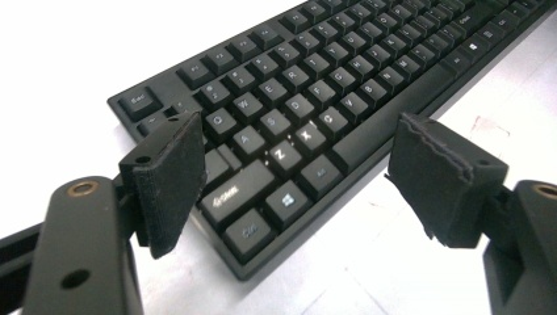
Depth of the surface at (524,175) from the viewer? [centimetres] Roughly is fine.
18 cm
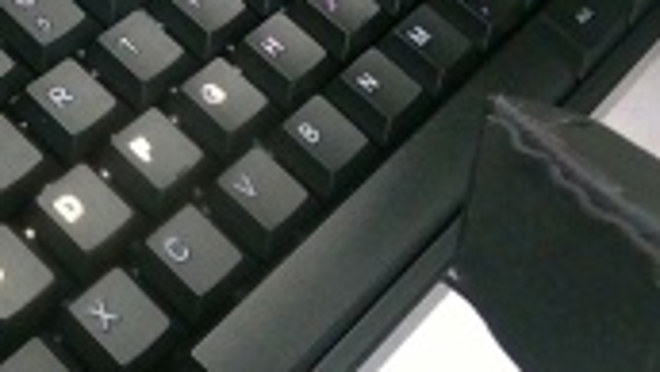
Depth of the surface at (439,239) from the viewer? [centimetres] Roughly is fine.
17 cm
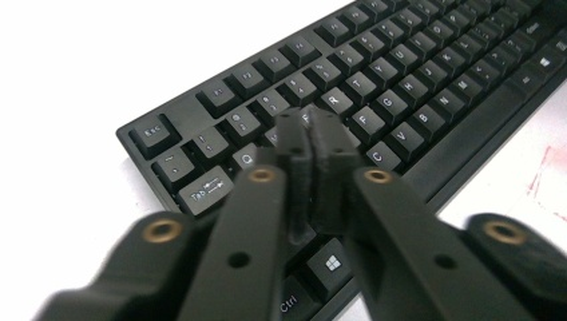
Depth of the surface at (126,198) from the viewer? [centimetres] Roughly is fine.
14 cm
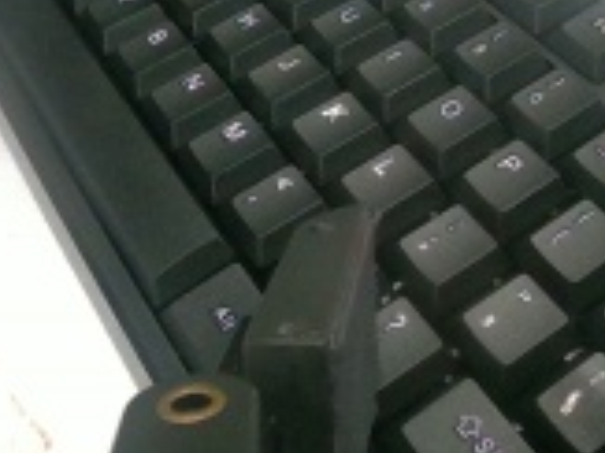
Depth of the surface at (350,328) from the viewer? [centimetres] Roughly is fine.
8 cm
